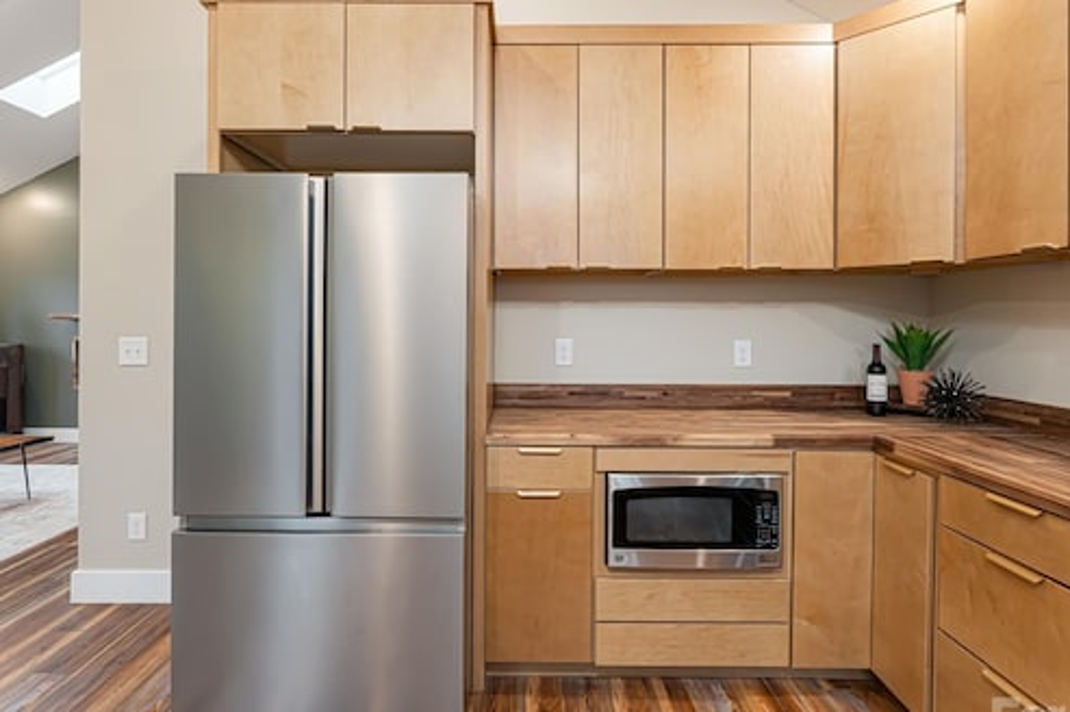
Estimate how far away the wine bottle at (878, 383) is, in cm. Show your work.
Endpoints: (877, 342), (876, 415)
Real size ≈ 29.6 cm
Size in pixels = √((877 − 876)² + (415 − 342)²) = 73 px
Focal length ≈ 730 px
Distance from the camera = focal length × real size / size in pixels = 730 × 29.6 / 73 = 296.0 cm
